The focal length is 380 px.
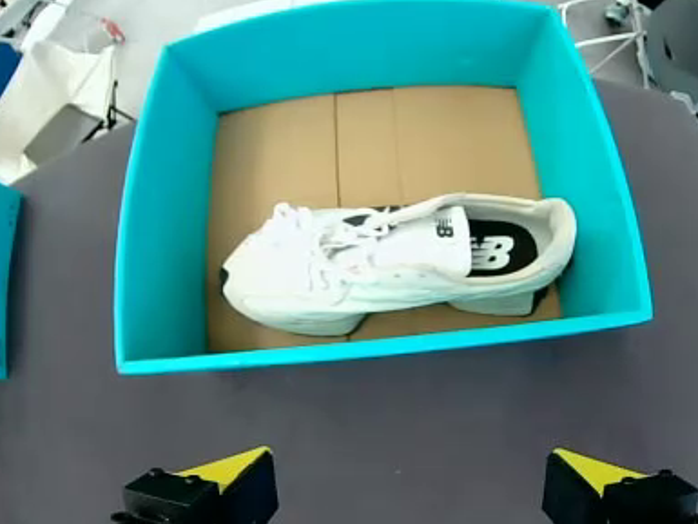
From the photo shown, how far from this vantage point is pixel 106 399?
0.369 metres

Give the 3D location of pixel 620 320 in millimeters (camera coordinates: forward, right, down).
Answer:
(196, 172, 32)

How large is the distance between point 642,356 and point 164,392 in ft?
1.697

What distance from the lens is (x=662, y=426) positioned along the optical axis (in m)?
0.282

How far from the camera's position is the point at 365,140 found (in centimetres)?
39.4

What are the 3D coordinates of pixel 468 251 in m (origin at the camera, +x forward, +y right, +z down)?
(0.246, 0.079, -0.008)

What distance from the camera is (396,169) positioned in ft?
1.253

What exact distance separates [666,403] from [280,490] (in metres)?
0.427

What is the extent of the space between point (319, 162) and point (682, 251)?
0.436 meters

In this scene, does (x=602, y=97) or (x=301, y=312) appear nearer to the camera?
(x=301, y=312)

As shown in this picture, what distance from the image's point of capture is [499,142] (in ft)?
1.239

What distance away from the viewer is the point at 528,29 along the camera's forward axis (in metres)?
0.299

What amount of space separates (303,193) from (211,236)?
4.25 inches

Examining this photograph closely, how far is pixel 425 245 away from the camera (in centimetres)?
25.8

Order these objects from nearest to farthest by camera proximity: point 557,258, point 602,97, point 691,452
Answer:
1. point 557,258
2. point 691,452
3. point 602,97

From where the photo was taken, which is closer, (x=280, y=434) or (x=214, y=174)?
(x=280, y=434)

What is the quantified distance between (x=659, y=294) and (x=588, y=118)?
0.747 ft

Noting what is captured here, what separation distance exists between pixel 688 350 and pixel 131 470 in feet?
2.182

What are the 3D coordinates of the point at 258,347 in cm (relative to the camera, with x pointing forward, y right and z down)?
(35.6, -8.9, 7.9)

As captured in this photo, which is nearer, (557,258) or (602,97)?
(557,258)

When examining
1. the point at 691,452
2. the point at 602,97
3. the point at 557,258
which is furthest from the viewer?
the point at 602,97

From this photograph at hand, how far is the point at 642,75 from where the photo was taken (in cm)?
124.7

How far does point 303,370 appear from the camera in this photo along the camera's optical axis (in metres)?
0.349
